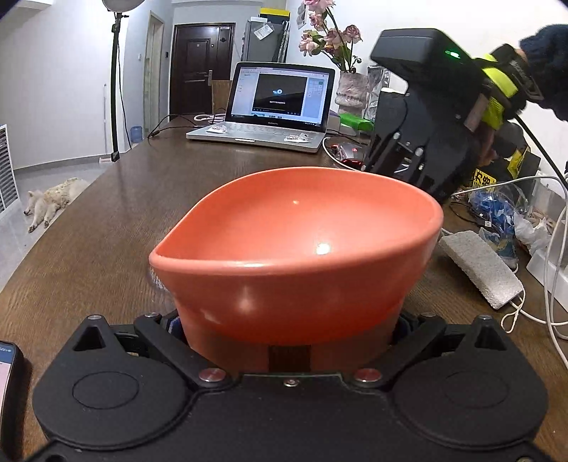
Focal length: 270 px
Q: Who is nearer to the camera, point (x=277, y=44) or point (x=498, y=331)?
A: point (x=498, y=331)
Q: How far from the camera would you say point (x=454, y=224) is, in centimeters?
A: I'd estimate 36.3 cm.
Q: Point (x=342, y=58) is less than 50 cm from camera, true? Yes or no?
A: No.
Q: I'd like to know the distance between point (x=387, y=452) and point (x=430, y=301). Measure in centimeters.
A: It's about 21.9 cm.
